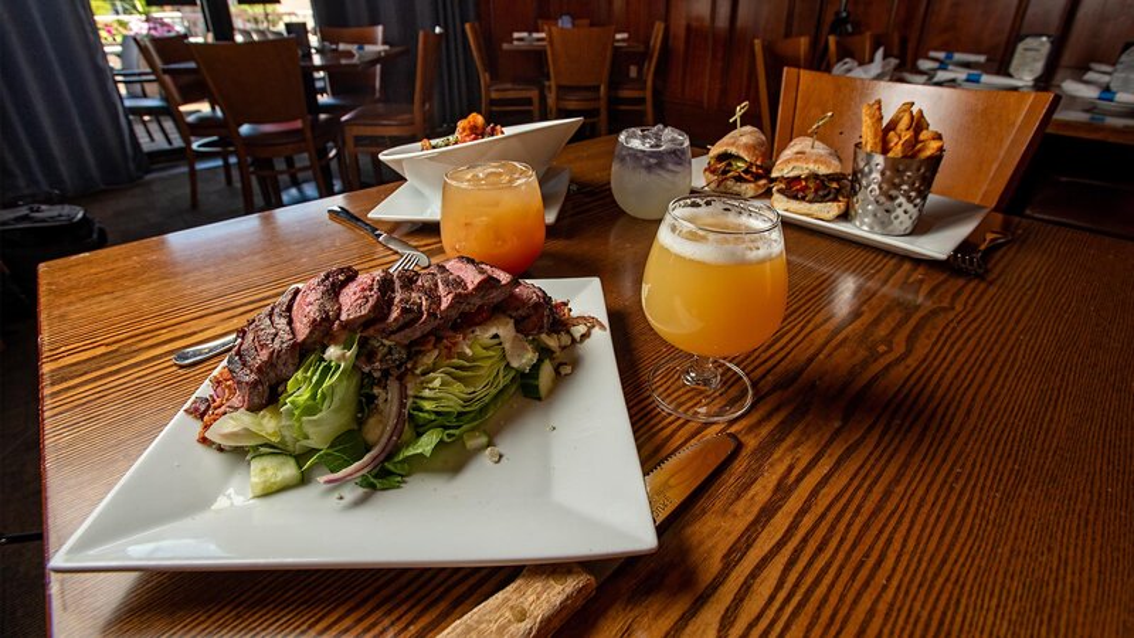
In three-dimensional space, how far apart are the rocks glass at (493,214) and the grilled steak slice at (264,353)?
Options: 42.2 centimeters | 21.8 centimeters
21.8 centimeters
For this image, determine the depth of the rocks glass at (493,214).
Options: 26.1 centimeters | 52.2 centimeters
52.2 centimeters
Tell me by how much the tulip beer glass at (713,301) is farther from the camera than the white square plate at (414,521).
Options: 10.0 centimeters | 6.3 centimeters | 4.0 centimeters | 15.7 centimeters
6.3 centimeters
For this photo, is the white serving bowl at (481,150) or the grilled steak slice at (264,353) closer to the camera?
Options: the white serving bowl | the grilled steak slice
the grilled steak slice
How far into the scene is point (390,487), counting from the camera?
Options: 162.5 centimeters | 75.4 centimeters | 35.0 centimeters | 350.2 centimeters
35.0 centimeters
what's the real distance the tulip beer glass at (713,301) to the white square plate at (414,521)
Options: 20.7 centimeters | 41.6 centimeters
20.7 centimeters
